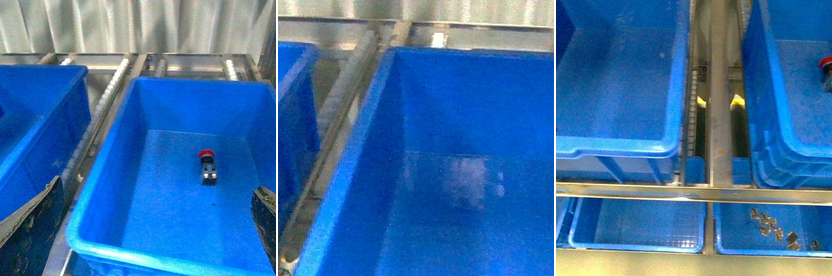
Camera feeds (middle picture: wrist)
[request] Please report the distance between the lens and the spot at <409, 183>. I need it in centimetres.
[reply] 66.7
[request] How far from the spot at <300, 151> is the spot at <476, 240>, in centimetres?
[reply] 26.5
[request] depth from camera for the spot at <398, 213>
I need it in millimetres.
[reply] 618
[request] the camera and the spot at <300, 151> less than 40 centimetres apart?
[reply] No.
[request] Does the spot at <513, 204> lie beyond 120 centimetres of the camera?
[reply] No.
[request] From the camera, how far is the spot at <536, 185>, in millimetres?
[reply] 660
